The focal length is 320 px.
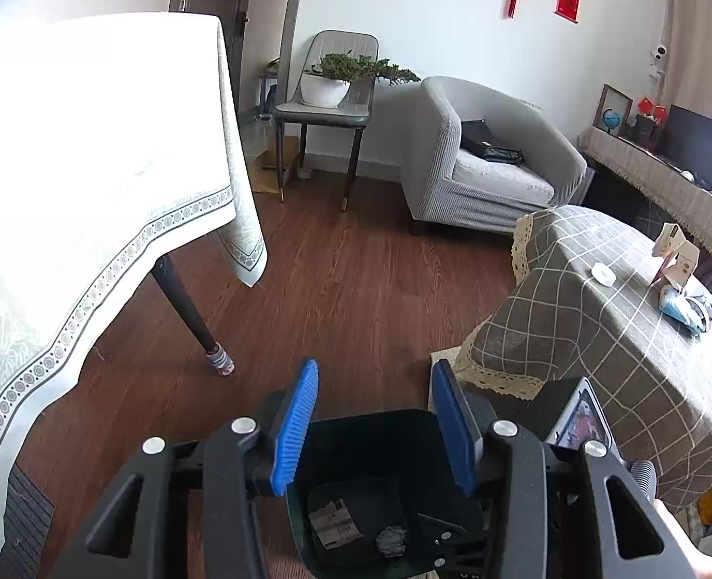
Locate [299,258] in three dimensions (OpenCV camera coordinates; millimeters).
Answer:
(-196, -106, 1093)

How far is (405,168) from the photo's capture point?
1305mm

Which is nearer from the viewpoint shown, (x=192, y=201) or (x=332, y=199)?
(x=192, y=201)

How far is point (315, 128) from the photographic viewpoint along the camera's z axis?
1602 mm

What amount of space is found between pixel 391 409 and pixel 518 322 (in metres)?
0.447

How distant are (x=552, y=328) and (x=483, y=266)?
0.946 m

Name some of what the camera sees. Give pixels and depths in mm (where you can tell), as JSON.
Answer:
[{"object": "crumpled paper ball", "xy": [391, 540], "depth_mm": 441}, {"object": "grey armchair", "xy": [480, 164], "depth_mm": 1065}, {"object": "flat printed wrapper", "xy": [334, 525], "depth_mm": 475}, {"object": "white cloth", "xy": [65, 174]}, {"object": "grey checked cloth", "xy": [609, 330], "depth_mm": 223}]

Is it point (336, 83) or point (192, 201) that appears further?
point (336, 83)

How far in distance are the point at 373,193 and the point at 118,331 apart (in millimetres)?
1312

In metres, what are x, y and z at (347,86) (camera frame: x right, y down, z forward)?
(-0.049, -0.887, 1.190)

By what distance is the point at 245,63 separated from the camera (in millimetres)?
2065

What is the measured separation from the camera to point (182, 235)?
0.349 meters

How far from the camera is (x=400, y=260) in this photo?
1161 mm

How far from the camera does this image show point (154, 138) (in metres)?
0.256

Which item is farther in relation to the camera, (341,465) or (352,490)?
(352,490)

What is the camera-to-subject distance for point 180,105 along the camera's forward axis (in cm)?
26.9

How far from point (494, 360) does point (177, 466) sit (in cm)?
38.6

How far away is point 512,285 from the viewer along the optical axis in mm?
1137
